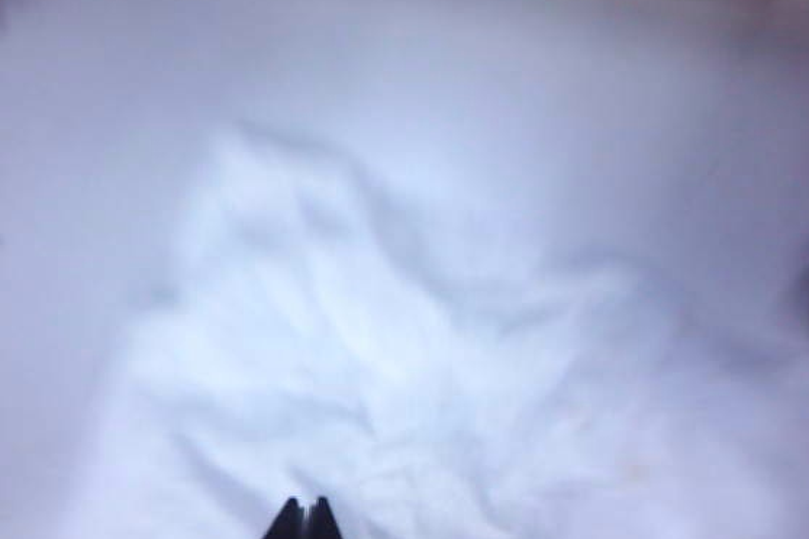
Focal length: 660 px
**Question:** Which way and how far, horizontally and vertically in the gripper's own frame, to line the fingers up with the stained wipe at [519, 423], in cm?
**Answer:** right by 5.2 cm / down by 6.3 cm

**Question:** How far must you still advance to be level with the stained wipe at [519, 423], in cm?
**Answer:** 7.9 cm

